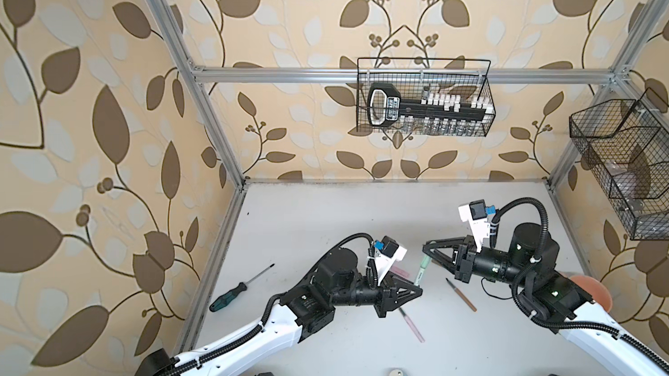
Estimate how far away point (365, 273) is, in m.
0.64
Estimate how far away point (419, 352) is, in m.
0.85
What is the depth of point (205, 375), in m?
0.43
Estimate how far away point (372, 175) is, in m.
1.25
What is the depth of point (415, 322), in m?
0.89
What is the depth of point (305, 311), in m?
0.56
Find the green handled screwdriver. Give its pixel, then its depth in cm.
(231, 295), 92.0 cm
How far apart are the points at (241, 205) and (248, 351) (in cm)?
78.1
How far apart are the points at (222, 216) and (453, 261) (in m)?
0.89
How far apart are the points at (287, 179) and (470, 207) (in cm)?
83.2
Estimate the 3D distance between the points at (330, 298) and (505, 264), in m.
0.32
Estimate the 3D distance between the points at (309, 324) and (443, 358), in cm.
43.5
